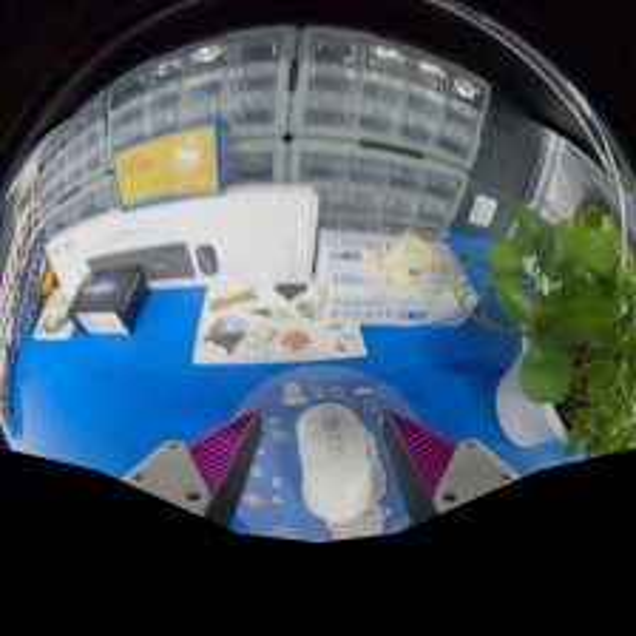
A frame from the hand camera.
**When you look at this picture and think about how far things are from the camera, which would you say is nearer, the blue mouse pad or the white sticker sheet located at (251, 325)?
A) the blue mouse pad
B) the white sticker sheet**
A

